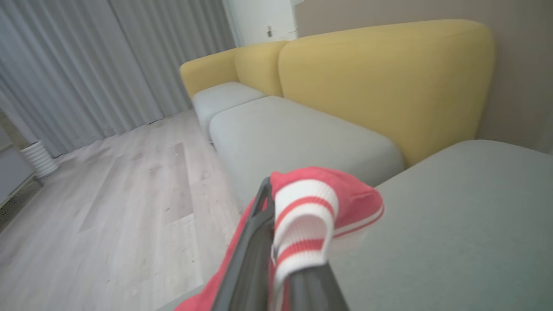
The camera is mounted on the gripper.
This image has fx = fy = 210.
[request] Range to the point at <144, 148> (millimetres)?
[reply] 2301 millimetres
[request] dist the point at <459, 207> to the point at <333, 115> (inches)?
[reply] 30.5 inches
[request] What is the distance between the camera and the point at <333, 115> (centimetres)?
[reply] 111.0 centimetres
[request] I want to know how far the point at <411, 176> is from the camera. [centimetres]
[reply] 54.8 centimetres
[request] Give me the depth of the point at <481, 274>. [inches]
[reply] 12.1 inches
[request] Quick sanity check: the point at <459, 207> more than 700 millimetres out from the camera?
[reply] no
